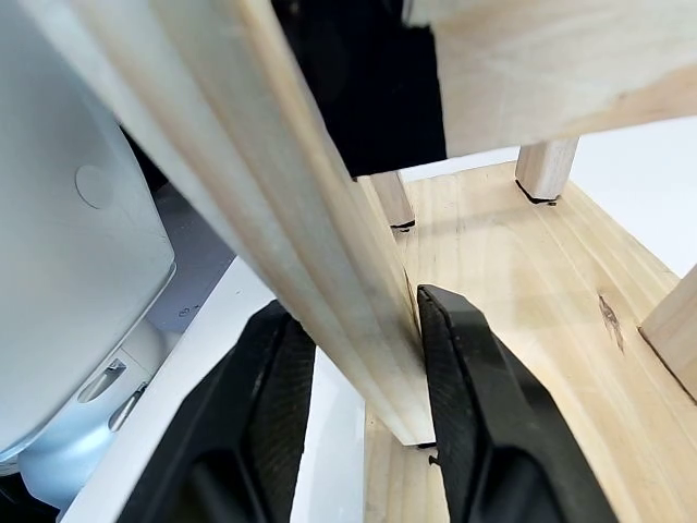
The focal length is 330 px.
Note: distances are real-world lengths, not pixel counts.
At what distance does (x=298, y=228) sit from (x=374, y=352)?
0.123 ft

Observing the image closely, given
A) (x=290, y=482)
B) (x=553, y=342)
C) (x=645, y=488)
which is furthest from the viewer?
(x=553, y=342)

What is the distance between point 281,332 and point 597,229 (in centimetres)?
21.2

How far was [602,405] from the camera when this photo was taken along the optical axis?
12.9 centimetres

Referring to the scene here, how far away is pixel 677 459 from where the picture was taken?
0.375 ft

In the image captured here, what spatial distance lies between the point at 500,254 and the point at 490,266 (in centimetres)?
1.3

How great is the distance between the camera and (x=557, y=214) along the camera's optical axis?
8.75 inches

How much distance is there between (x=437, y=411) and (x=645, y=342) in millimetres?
132

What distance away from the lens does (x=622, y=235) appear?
19.5 cm

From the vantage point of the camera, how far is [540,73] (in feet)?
0.165

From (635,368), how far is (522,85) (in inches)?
5.50

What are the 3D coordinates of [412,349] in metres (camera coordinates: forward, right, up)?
(0.083, 0.012, -0.018)

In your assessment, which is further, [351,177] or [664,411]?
[664,411]

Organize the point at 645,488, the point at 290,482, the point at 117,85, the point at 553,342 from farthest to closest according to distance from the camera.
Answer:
the point at 553,342 → the point at 645,488 → the point at 290,482 → the point at 117,85

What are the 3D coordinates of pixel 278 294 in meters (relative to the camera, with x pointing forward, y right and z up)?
(0.066, -0.017, -0.003)

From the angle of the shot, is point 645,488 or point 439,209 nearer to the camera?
point 645,488

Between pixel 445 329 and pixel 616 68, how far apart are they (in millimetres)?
51

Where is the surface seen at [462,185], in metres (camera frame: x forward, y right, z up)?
(0.282, 0.084, 0.078)

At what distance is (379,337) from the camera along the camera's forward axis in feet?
0.248

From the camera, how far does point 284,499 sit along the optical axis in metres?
0.076

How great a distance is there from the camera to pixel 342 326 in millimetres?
72

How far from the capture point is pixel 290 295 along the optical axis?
6.5 cm
